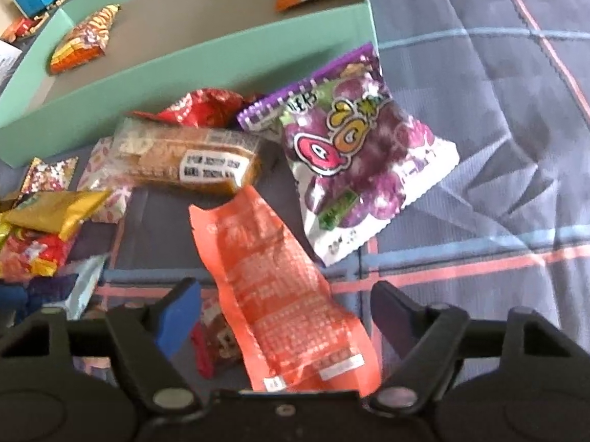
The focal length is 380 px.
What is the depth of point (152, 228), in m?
0.237
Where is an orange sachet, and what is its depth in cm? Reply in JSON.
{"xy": [299, 343], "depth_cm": 14.1}
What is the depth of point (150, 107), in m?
0.274
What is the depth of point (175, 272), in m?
0.215
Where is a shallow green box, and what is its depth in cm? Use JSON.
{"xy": [197, 20], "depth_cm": 35.4}
